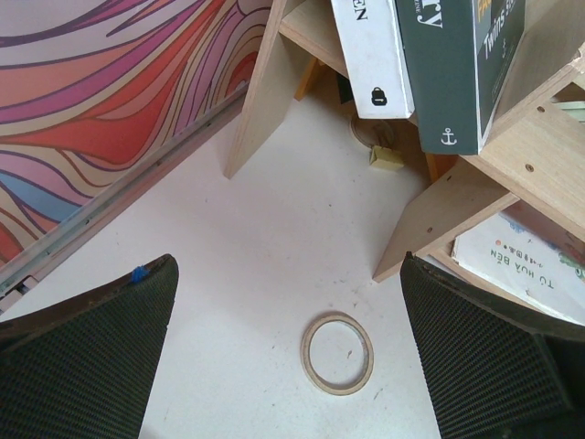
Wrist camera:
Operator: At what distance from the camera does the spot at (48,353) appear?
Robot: 7.2 centimeters
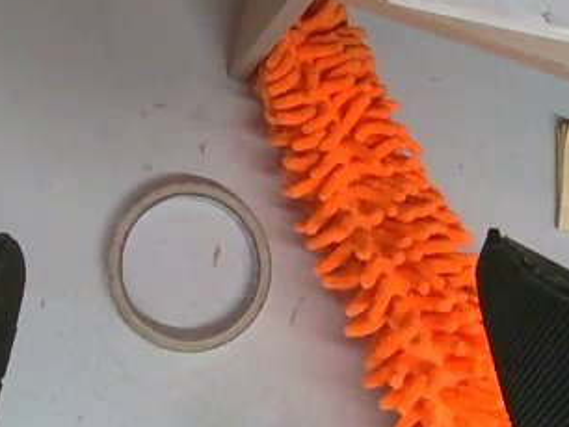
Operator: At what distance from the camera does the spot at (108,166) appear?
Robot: 40.1 centimeters
